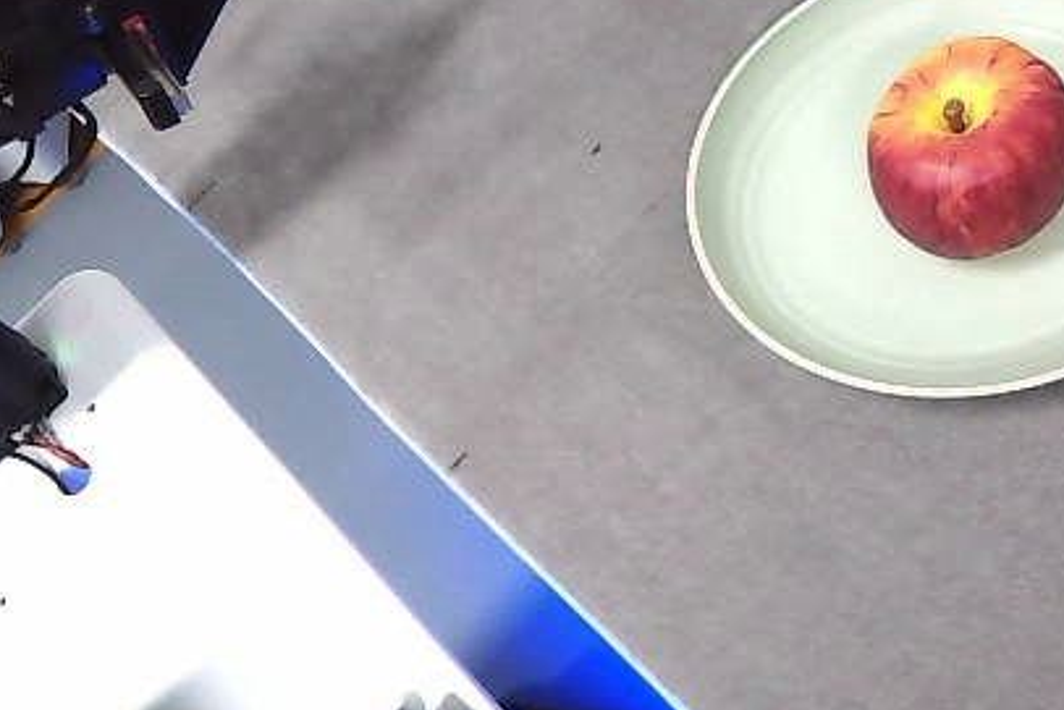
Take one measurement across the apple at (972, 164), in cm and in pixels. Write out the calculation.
Real size ≈ 7.5 cm
Edge pixels: (972, 37), (972, 258)
Size in pixels = 258 - 37 = 221 px
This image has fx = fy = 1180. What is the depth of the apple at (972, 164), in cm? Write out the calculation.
Distance = focal length * real size / size in pixels = 1180 * 7.5 / 221 = 40.0 cm
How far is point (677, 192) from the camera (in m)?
0.516
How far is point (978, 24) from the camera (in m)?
0.484
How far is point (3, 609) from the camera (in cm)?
56.6
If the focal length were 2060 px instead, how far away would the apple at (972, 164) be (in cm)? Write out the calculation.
Distance = focal length * real size / size in pixels = 2060 * 7.5 / 221 = 69.9 cm
